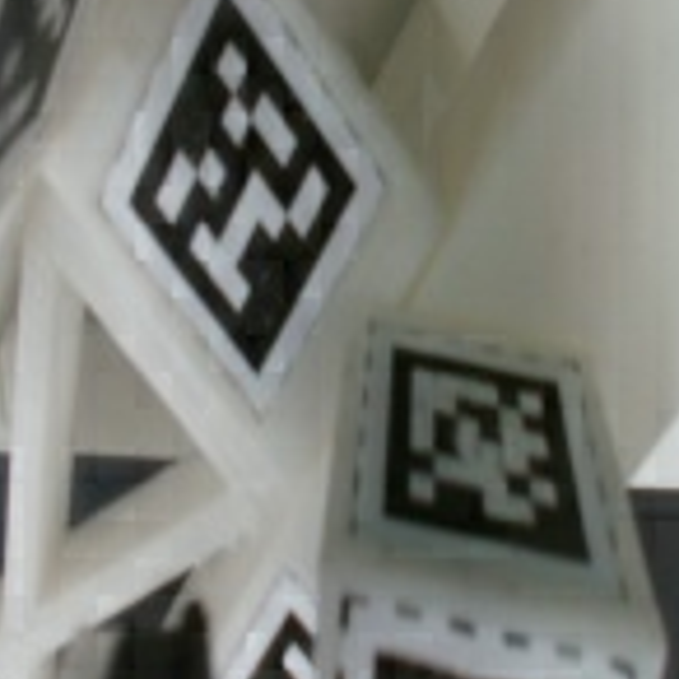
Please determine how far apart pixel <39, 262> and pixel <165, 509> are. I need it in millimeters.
27 mm.
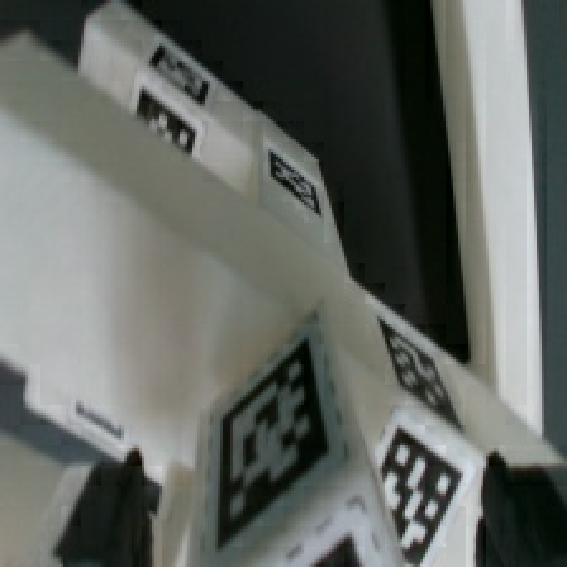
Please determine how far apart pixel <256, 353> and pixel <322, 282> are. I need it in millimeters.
23 mm.
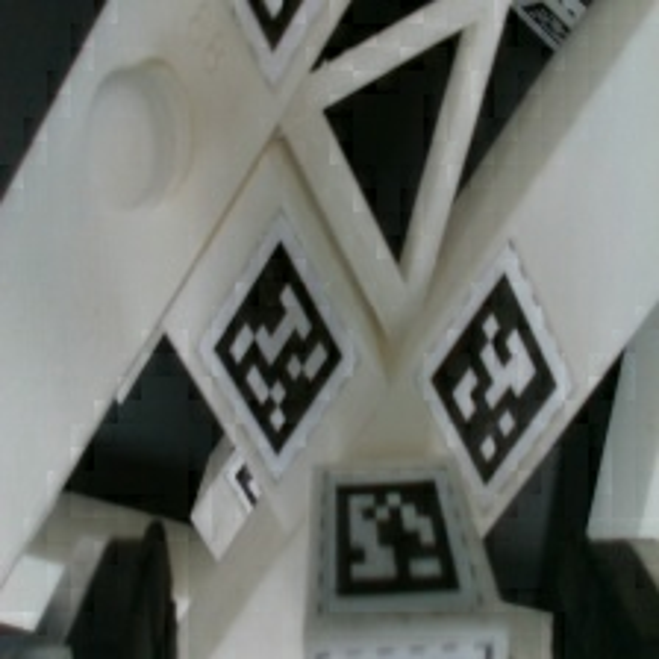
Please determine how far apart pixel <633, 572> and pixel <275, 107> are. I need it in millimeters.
78 mm.
